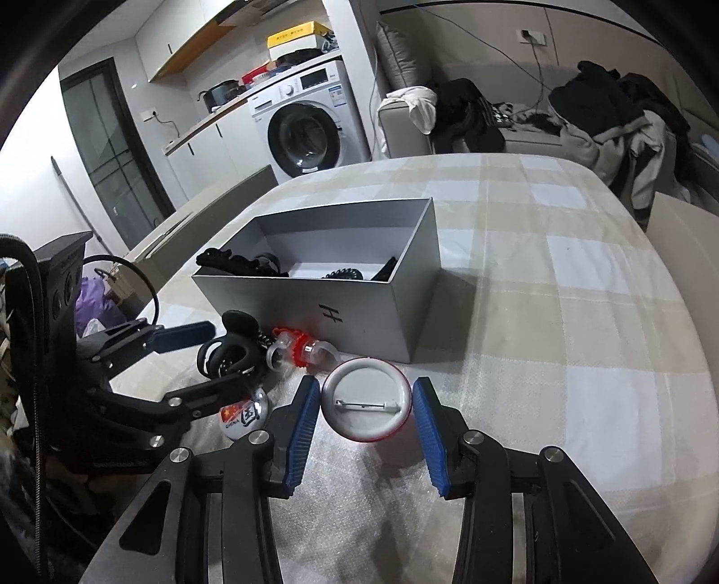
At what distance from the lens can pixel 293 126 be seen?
1.229 metres

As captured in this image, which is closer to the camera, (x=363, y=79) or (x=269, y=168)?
(x=269, y=168)

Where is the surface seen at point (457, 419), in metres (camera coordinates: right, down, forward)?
(0.030, 0.036, 0.083)

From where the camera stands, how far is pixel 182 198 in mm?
1951

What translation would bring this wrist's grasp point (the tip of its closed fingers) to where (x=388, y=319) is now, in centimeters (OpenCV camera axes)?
(1.0, -3.2, 1.6)

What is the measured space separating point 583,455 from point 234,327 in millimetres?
232

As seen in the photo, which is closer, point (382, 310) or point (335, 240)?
point (382, 310)

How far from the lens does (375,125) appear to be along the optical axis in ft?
3.770

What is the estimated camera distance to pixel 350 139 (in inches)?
47.36

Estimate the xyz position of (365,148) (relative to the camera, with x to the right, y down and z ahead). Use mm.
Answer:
(-13, -840, 1252)

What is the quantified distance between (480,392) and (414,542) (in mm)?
89

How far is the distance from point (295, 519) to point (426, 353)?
0.127m

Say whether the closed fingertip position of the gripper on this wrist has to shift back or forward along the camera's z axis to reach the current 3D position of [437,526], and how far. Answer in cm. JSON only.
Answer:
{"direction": "back", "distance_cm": 3.2}

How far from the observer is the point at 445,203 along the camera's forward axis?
0.312 m

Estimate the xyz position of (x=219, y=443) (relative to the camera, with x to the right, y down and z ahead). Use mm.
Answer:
(-102, 90, 156)

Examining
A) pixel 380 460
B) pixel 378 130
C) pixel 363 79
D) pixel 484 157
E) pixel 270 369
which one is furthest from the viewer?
pixel 378 130

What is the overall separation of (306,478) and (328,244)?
0.197 m

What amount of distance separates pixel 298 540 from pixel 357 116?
58.86 inches

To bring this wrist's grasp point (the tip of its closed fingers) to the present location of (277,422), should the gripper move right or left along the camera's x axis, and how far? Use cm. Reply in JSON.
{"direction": "left", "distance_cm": 3.0}

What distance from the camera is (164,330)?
6.64 inches

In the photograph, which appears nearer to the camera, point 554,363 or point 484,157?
point 554,363

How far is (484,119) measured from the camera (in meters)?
0.912

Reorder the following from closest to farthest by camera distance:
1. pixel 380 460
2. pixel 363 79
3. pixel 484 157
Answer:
pixel 380 460, pixel 484 157, pixel 363 79

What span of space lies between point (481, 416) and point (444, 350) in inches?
1.97

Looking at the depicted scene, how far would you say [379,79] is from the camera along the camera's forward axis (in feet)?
3.208

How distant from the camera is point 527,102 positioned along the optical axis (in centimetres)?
88.8

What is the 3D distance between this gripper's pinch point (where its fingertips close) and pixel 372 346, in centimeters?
4.4
